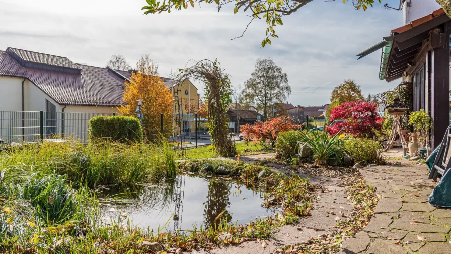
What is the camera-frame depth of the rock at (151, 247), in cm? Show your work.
Opposite edges: (137, 245), (162, 248)
True span across the line of sight ~ 21.4 cm
Span in the image = sqrt((162 - 137)**2 + (248 - 245)**2) = 25 px
Focal length ~ 300 px
Distance from the camera = focal length * true span / span in the image = 300 * 21.4 / 25 = 256.8 cm
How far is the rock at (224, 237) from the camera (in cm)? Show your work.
Opposite edges: (218, 238), (232, 237)
True span across the line of sight ~ 13.1 cm
Span in the image = sqrt((232 - 218)**2 + (238 - 237)**2) = 14 px
Distance from the camera = focal length * true span / span in the image = 300 * 13.1 / 14 = 280.7 cm
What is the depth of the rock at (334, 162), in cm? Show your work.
Opposite edges: (327, 162), (340, 162)
True span across the line of sight ~ 29.1 cm
Span in the image = 340 - 327 = 13 px
Distance from the camera = focal length * true span / span in the image = 300 * 29.1 / 13 = 671.5 cm
